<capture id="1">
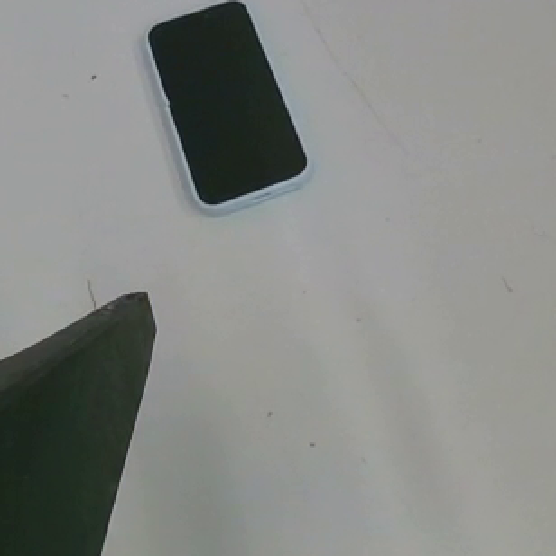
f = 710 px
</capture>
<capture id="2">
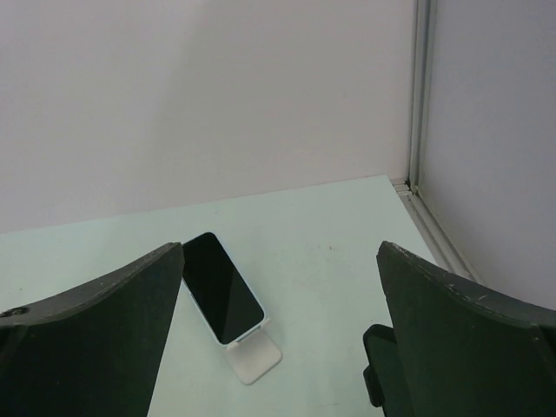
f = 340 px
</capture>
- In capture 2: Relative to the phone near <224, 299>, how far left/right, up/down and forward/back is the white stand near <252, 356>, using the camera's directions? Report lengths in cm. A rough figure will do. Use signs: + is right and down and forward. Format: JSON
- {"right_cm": 3, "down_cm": 9, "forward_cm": 4}
